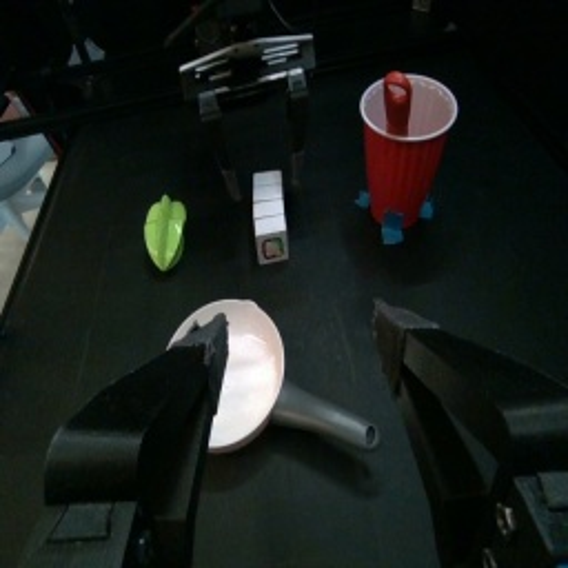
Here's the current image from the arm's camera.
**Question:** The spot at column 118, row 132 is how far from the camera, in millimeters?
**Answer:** Its depth is about 607 mm.

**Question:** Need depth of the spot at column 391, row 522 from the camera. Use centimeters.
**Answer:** Estimated at 25.6 cm.

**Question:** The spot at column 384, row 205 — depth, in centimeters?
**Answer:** Roughly 40.6 cm from the viewpoint.

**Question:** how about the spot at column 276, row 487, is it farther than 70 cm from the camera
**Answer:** nope

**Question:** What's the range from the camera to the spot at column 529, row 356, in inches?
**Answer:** The camera is 12.6 in from the spot at column 529, row 356.

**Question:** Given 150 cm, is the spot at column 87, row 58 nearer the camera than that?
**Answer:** yep

